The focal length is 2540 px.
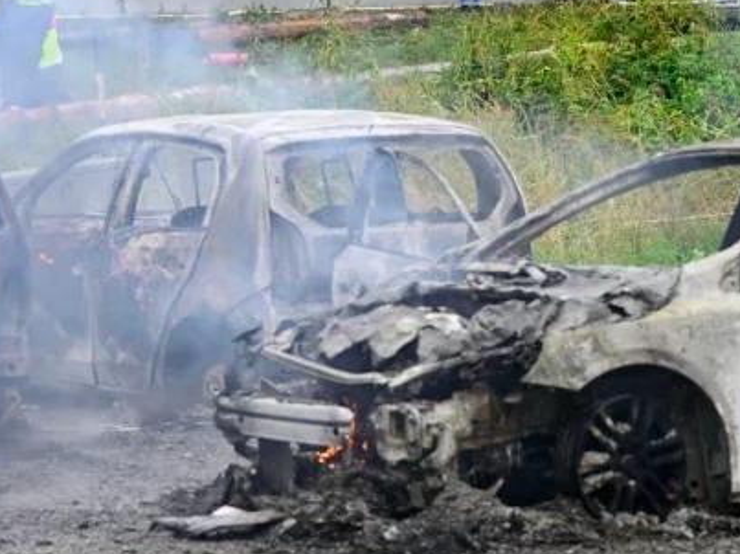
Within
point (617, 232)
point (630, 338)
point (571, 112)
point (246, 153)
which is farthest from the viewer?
point (571, 112)

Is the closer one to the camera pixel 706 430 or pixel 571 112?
pixel 706 430

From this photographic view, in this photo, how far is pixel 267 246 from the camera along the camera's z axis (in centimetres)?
1113

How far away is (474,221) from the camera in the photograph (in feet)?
38.8

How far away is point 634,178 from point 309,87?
9891 mm

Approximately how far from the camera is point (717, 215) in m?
16.1

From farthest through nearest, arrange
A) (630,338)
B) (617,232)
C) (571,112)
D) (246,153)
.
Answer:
(571,112)
(617,232)
(246,153)
(630,338)

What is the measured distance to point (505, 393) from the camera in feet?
29.6

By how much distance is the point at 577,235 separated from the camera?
15353mm

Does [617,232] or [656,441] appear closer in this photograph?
[656,441]

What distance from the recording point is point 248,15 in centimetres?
2862

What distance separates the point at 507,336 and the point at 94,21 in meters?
17.6

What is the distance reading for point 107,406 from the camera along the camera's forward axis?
12136 millimetres

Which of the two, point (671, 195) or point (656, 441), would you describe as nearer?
point (656, 441)

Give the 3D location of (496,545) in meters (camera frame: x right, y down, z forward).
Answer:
(0.43, 0.92, 8.81)

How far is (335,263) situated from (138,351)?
98 centimetres

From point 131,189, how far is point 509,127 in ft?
22.1

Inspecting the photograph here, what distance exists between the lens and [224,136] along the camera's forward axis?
11.5 metres

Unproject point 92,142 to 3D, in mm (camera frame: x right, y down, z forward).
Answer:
(-1334, -650, 12200)

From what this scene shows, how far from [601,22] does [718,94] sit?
76.2 inches

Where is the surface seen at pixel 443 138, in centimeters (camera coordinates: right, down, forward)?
(33, -63, 1165)

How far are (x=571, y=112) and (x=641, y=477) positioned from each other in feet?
32.4

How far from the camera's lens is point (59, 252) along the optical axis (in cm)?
1186
